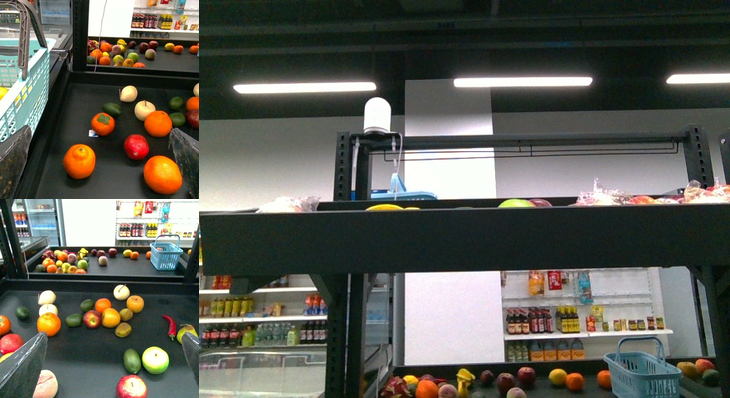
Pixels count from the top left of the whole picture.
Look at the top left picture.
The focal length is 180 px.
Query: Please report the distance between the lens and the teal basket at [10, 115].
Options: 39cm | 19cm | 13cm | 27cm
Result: 27cm
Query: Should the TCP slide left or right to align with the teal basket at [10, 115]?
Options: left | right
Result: left
